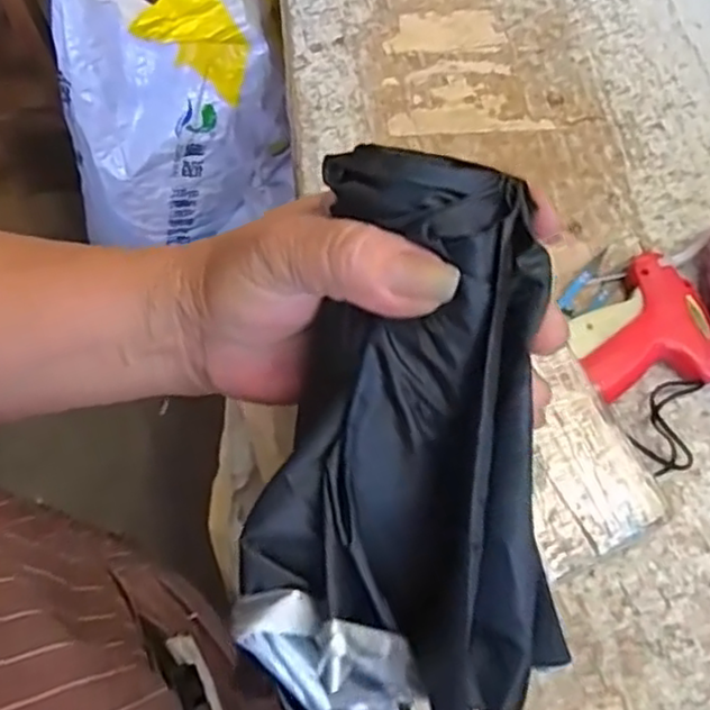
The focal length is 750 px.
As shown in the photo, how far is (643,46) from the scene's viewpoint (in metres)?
0.674

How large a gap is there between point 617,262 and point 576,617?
0.256 metres

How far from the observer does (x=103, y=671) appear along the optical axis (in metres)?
0.249

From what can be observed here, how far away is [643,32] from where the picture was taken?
68.1 cm

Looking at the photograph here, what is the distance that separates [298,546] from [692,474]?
1.249 feet

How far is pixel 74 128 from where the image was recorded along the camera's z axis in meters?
0.916

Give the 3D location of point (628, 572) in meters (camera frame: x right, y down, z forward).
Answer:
(0.168, 0.130, 0.498)

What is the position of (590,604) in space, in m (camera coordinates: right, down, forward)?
(0.142, 0.147, 0.489)

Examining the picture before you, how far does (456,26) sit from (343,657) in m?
0.606

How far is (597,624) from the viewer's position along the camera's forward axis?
486mm

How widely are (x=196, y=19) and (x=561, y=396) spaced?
55.6 centimetres

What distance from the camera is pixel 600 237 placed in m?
0.589

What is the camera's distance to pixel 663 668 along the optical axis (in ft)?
1.572

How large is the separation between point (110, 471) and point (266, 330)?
0.911 meters

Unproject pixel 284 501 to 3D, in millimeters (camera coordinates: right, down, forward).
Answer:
(-21, 42, 229)

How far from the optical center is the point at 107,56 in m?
0.861

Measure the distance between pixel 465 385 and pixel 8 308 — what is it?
173 mm

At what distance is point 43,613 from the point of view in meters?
0.239
